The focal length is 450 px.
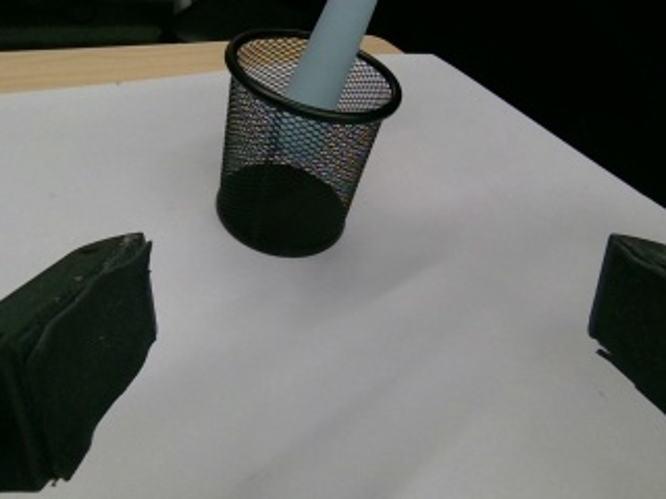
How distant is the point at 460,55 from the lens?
69.7 centimetres

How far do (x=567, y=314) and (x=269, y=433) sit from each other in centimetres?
21.5

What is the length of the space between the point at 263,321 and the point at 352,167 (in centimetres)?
9.3

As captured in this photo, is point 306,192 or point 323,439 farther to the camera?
point 306,192

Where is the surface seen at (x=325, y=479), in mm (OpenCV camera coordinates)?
(-3, 97, 189)

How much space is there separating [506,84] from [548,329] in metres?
0.494

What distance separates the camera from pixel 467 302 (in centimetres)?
28.3

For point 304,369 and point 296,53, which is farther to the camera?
point 296,53

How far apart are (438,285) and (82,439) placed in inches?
9.58

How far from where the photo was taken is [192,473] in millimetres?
178

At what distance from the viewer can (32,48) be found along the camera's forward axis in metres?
1.509

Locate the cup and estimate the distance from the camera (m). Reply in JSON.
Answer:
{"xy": [302, 156], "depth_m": 0.220}

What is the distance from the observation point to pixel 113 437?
0.590 ft

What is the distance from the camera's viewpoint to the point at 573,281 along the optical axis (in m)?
0.326

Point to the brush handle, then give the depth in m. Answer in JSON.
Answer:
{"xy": [334, 50], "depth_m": 0.216}

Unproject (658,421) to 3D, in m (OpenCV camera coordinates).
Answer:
(0.190, 0.100, 0.256)

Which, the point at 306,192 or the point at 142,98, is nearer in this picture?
the point at 306,192

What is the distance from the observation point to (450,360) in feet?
0.815

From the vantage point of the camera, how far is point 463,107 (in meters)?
0.486
